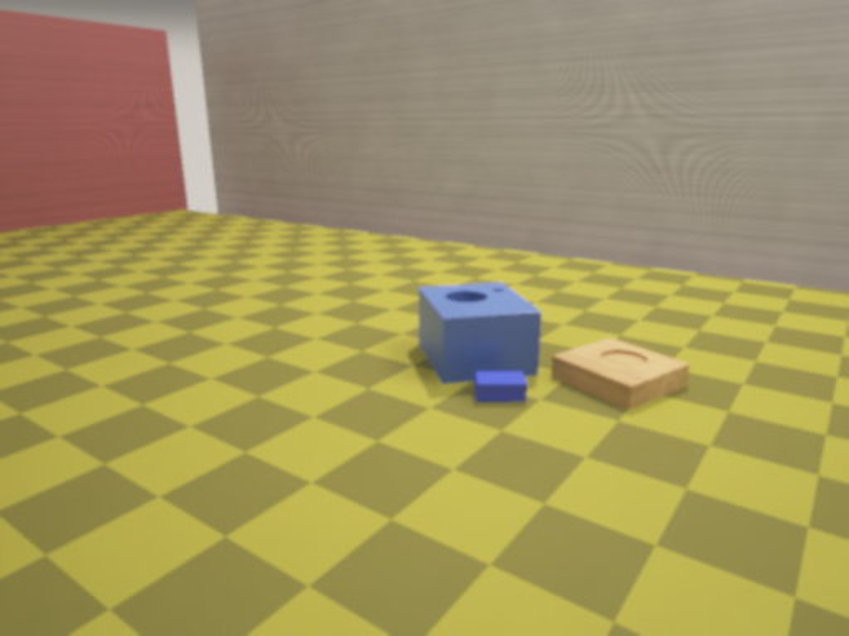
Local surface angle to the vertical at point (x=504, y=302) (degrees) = 90
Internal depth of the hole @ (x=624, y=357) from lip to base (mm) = 3
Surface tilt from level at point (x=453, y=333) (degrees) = 90
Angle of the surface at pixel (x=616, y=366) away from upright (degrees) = 85
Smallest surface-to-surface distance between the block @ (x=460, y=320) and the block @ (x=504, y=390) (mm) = 15
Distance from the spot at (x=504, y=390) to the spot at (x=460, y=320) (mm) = 59
